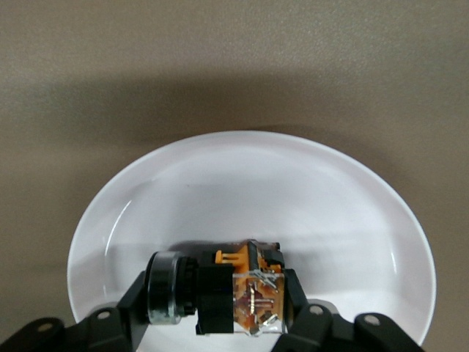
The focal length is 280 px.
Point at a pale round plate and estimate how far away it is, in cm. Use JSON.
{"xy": [354, 243], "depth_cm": 15.2}
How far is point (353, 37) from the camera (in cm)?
12.3
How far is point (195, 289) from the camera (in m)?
0.14
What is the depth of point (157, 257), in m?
0.14
